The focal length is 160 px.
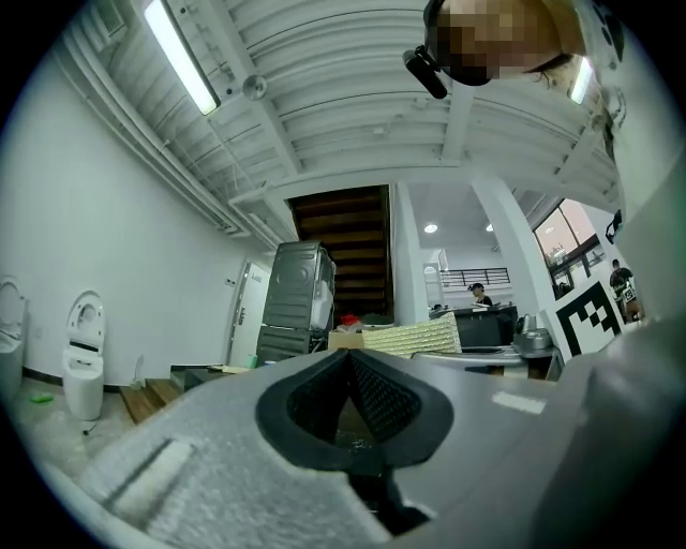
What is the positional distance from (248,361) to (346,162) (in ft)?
6.75

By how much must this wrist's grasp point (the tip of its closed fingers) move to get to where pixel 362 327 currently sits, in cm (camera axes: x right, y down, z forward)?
(12.1, 39.7, 109.3)

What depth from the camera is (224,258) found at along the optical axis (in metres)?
2.39

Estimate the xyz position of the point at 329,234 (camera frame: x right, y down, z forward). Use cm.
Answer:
(-24.4, -52.0, 234.8)

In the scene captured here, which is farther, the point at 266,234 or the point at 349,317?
the point at 266,234

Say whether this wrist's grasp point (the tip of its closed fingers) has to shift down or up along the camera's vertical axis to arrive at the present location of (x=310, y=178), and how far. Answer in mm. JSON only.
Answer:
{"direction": "up", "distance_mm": 1039}

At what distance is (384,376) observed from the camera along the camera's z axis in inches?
2.81

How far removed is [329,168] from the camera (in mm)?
1540

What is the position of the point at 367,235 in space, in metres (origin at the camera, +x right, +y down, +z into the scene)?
(0.293, -0.477, 2.217)

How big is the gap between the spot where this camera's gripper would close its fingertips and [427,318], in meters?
1.12

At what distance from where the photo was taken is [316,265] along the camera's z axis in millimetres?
1448

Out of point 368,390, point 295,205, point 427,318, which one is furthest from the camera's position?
point 295,205

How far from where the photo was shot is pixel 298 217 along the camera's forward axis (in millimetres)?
2206

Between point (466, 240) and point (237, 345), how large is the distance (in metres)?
4.65

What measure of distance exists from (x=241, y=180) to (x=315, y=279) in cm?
177.5

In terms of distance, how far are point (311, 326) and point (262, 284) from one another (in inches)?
98.09

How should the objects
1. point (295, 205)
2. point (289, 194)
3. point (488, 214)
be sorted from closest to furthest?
point (488, 214) → point (289, 194) → point (295, 205)

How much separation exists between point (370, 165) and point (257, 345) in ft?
6.58

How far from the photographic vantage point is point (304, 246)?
1548 mm

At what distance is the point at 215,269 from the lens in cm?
220.8

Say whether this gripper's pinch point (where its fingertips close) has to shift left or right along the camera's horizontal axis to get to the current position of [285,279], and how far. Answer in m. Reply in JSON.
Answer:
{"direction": "left", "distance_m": 0.567}

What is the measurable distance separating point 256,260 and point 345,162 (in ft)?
8.62

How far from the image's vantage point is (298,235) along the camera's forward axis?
2.28 m

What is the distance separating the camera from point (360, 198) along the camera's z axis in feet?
6.21

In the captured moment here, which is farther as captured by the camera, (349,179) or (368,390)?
(349,179)

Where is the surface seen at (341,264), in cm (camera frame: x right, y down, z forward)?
(-7.6, -8.3, 261.2)
